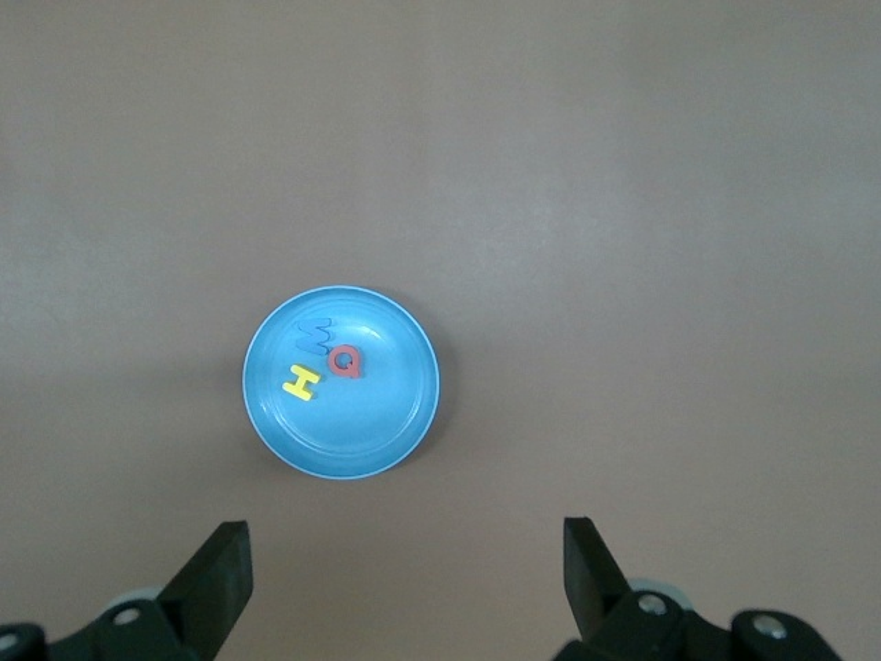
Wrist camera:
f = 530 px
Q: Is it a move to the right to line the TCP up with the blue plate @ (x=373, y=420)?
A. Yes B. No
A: B
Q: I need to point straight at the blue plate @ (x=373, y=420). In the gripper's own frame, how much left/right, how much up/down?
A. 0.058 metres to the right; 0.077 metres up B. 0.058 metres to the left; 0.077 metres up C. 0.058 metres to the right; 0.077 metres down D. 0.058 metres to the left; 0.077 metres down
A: D
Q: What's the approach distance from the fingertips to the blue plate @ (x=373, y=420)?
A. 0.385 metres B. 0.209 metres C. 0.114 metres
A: A
